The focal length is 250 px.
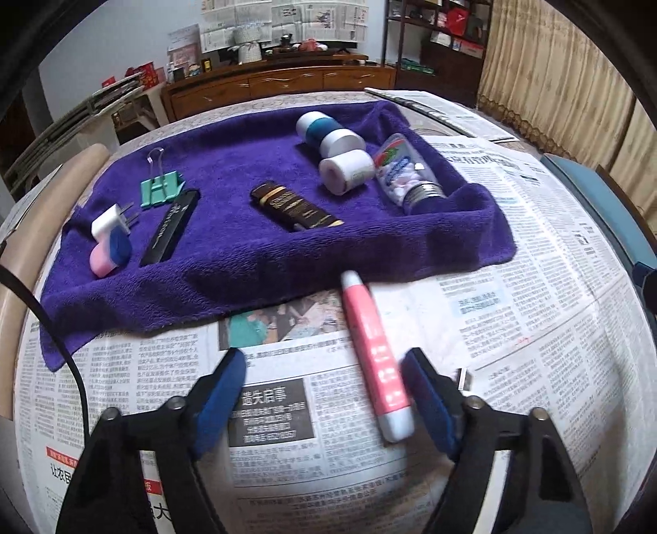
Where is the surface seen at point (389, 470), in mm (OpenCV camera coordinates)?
(30, 84, 90)

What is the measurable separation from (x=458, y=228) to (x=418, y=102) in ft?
1.393

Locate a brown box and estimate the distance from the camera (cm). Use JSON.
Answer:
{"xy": [294, 206], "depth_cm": 16.1}

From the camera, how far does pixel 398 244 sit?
125 millimetres

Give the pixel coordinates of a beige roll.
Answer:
(25,230)

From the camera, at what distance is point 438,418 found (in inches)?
2.87

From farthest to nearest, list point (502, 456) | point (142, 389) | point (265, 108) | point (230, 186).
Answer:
point (265, 108) > point (230, 186) > point (142, 389) > point (502, 456)

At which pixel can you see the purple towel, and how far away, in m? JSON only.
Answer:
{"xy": [230, 263], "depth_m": 0.111}

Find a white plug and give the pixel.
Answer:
[110, 224]

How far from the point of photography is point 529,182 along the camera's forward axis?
231 mm

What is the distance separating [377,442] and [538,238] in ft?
0.742

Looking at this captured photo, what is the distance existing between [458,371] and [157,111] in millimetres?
2155

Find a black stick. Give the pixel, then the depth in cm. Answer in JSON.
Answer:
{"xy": [171, 232], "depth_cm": 15.3}

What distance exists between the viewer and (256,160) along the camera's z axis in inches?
8.56

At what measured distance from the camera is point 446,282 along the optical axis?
0.145m

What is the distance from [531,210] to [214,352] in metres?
0.311

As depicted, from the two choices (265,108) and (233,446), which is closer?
(233,446)

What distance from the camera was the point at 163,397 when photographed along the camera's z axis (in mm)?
106

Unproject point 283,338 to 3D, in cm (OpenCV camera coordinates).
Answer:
(-2.1, 2.7, 12.6)

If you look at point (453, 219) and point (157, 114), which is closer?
point (453, 219)

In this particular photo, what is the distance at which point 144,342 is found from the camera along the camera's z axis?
0.122 metres

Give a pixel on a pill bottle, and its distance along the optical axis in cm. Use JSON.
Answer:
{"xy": [405, 177], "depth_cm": 15.5}

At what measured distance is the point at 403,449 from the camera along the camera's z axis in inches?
3.75
